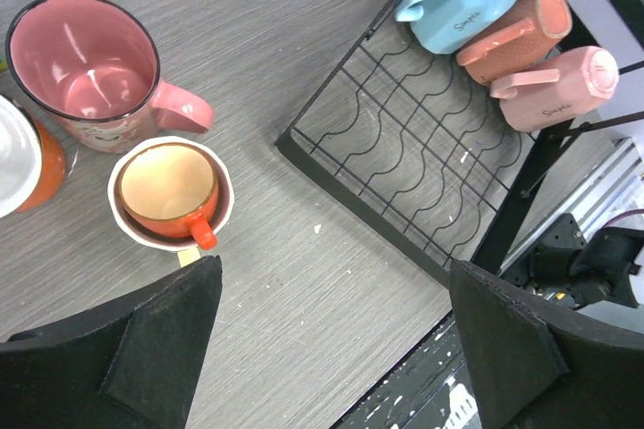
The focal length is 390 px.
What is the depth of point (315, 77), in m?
0.441
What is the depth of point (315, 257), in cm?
43.2
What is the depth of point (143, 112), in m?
0.276
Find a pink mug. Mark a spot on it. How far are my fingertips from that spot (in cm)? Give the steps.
Where the fingertips would meet: pixel (334, 263), depth ~ 14.9 cm
Pink mug: pixel (80, 48), depth ~ 30.4 cm
Ahead = object depth - fingertip depth = 30.4 - 14.9 = 15.5 cm
Right of the fingertips ~ -20.4 cm
Down from the fingertips ~ -15.2 cm
Distance = sqrt(ahead**2 + right**2 + down**2) = sqrt(15.5**2 + (-20.4)**2 + (-15.2)**2) = 29.8 cm
